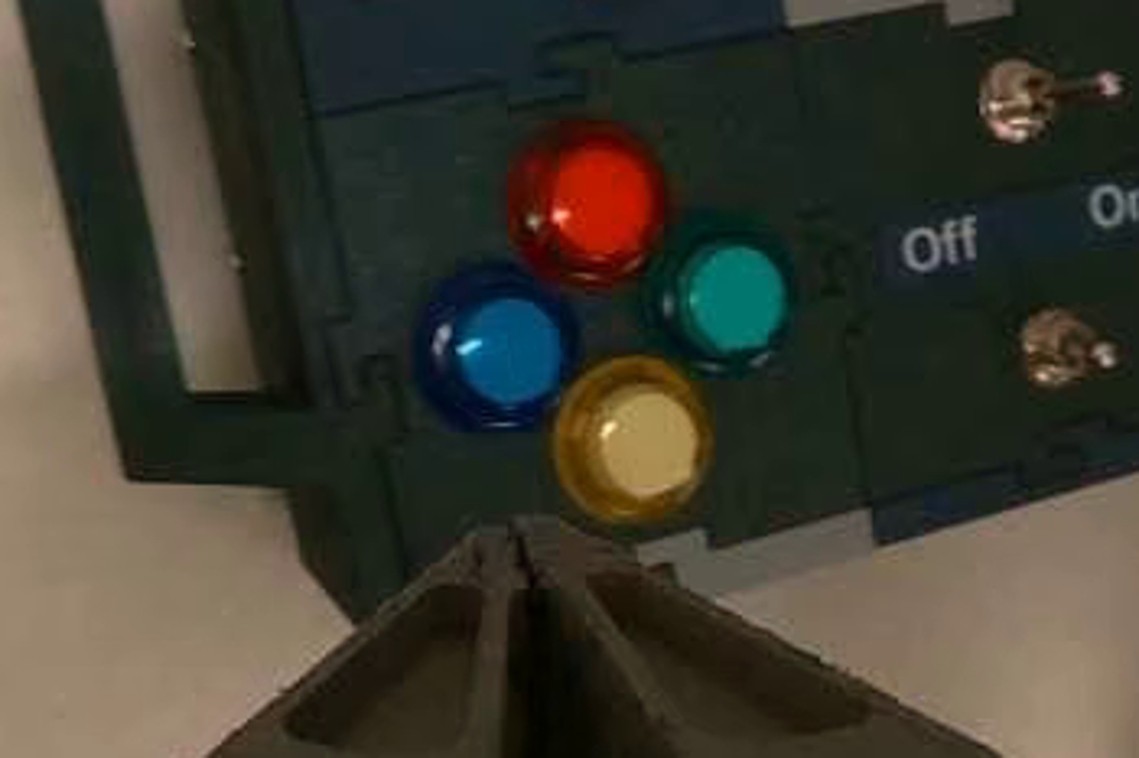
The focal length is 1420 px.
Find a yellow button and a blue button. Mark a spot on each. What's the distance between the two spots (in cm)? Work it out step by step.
Yellow button: pixel (632, 444), depth ≈ 26.9 cm
Blue button: pixel (496, 349), depth ≈ 26.1 cm
Offset across the image ≈ 3.2 cm
Depth offset = 26.9 - 26.1 = 0.8 cm
Straight-line distance = √(offset across the image² + depth offset²) = √(3.2² + 0.8²) = 3.3 cm
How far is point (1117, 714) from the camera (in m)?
0.42
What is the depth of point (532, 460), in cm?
27.3
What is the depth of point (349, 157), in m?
0.26
